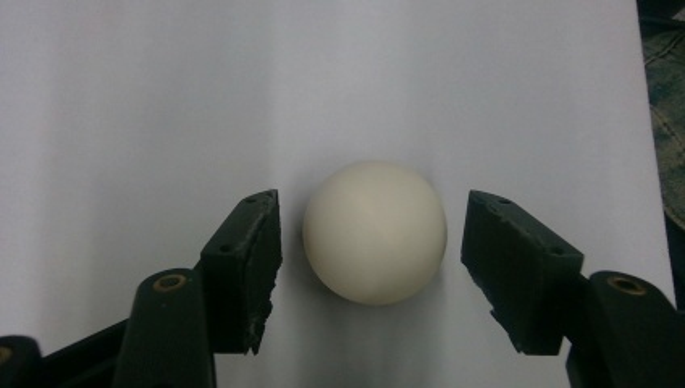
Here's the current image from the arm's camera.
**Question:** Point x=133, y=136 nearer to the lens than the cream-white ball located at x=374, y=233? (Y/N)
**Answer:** N

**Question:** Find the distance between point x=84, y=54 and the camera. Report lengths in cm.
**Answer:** 12.5 cm

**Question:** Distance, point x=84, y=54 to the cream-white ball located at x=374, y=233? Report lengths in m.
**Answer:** 0.124 m

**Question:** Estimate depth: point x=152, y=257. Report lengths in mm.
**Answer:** 118 mm

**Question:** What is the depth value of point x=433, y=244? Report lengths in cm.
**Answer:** 8.8 cm

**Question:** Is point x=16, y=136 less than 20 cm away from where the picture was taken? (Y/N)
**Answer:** Y

